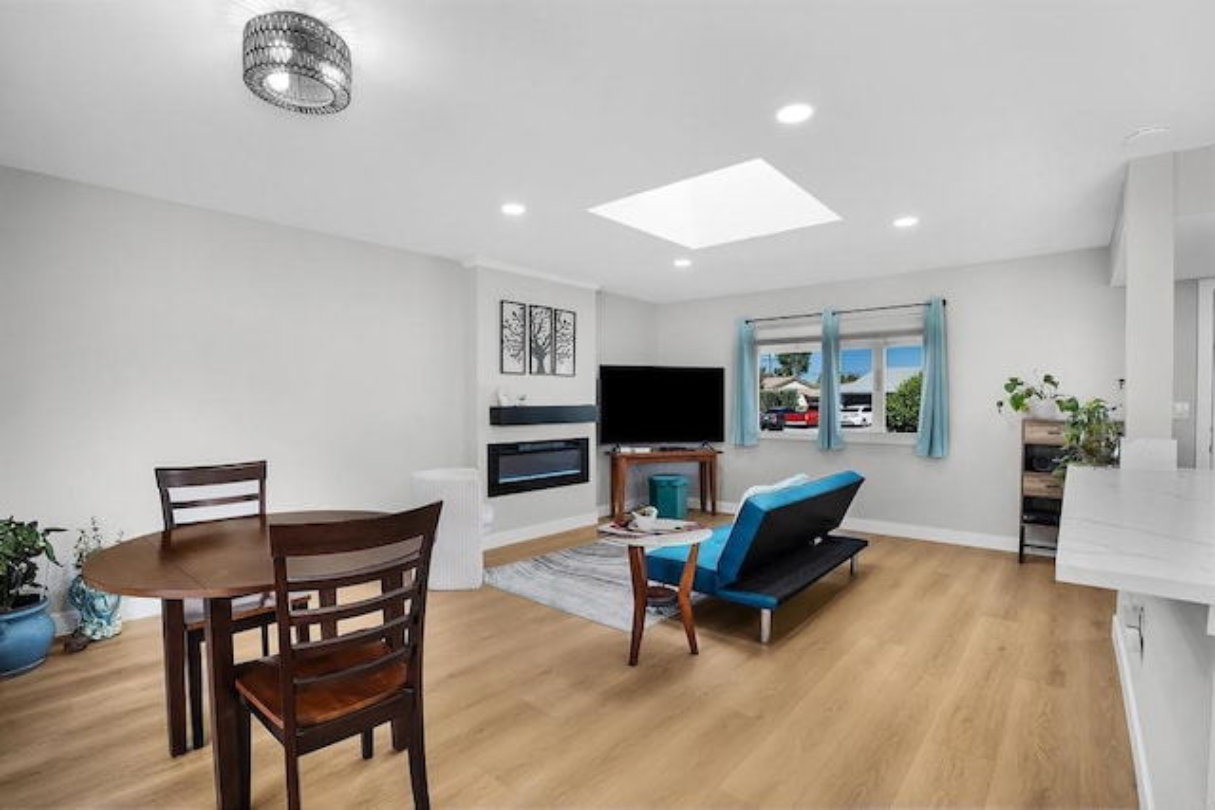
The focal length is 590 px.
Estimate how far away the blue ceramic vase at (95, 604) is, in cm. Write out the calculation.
Edge pixels: (80, 575), (80, 636)
Physical size: about 31.9 cm
Apparent size = 636 - 575 = 61 px
Depth = focal length * physical size / apparent size = 590 * 31.9 / 61 = 308.5 cm
